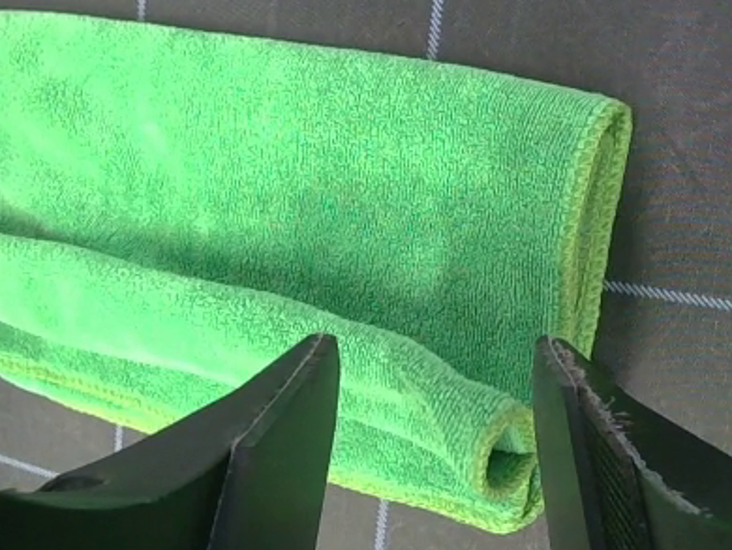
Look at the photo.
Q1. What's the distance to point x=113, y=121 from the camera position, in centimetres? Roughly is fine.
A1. about 25 centimetres

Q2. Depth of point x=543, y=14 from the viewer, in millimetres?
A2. about 202 millimetres

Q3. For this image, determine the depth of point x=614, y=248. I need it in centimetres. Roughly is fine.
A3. about 20 centimetres

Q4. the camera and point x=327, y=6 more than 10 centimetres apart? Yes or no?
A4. yes

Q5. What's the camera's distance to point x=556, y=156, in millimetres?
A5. about 178 millimetres

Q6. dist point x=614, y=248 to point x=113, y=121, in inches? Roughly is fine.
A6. about 6 inches

